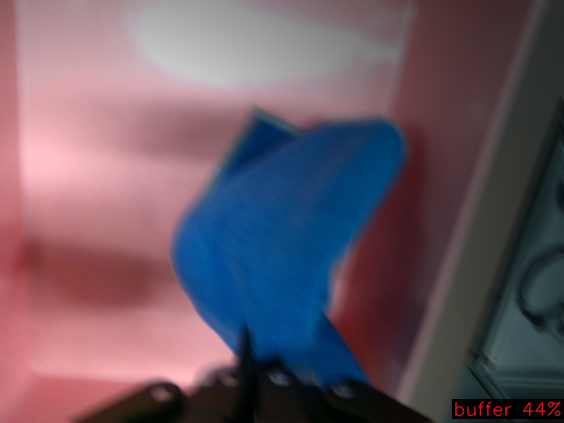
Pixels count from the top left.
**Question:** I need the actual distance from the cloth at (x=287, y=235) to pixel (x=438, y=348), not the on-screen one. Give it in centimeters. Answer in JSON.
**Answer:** {"value_cm": 23.9}

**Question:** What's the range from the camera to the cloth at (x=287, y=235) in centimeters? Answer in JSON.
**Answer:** {"value_cm": 14.6}

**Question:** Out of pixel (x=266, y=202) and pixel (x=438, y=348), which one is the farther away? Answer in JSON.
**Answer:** {"value": "pixel (x=438, y=348)"}

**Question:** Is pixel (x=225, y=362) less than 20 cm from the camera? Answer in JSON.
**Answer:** {"value": false}

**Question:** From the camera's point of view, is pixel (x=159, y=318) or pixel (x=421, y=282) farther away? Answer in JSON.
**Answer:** {"value": "pixel (x=159, y=318)"}

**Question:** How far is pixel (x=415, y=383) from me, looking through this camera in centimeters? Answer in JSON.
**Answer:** {"value_cm": 32.9}

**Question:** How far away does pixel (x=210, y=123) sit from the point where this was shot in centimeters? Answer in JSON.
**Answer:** {"value_cm": 23.5}

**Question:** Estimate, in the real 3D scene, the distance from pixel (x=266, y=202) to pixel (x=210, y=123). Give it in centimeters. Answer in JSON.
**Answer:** {"value_cm": 9.3}

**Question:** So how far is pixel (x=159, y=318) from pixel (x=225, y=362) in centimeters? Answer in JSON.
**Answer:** {"value_cm": 6.3}

